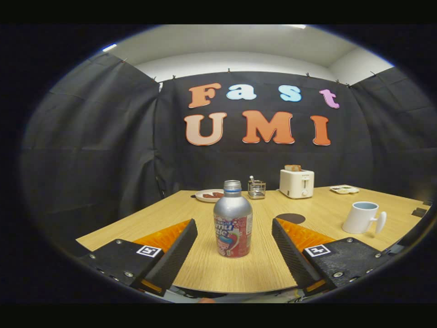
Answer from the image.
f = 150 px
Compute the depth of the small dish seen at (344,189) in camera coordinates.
approximately 59.6 cm

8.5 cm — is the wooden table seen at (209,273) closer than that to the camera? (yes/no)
no

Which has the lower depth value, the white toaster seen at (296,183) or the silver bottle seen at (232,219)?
the silver bottle

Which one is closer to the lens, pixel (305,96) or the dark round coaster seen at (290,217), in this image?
the dark round coaster seen at (290,217)

